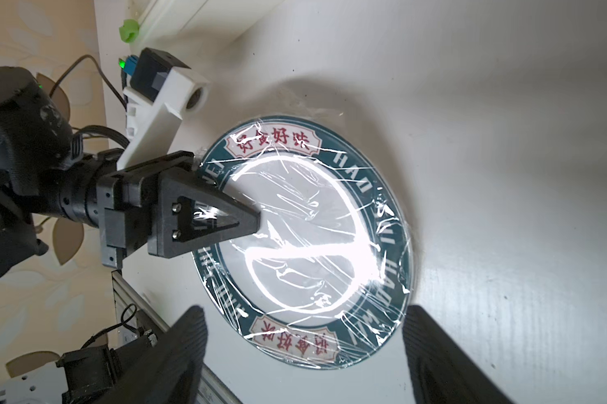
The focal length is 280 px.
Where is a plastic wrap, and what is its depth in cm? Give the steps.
Position in the image: (307, 285)
Edges: (298, 365), (308, 120)
Apparent size = sqrt((308 - 298)^2 + (365 - 120)^2) = 245 px
Real size: about 17.8 cm
Distance from the camera = focal length * real size / apparent size = 280 * 17.8 / 245 = 20.3 cm
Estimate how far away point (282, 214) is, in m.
0.220
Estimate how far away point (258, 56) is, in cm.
24.0
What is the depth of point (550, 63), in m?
0.120
